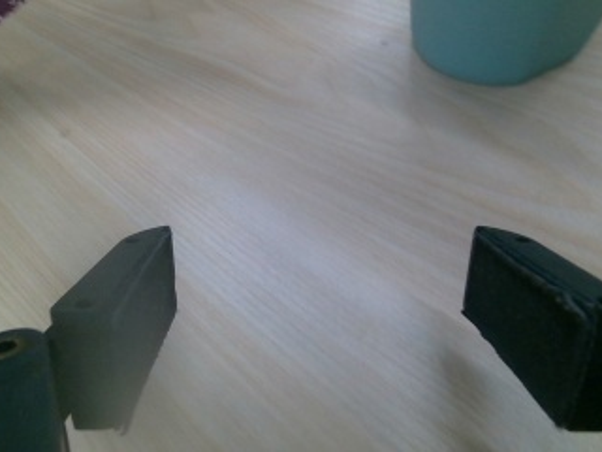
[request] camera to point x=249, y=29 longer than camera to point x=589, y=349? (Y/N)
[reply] Y
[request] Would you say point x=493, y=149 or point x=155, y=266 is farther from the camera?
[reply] point x=493, y=149
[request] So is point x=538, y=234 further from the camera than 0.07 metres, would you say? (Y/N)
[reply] Y
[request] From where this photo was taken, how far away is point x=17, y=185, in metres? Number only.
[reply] 0.183
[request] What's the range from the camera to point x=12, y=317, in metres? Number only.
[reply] 0.146
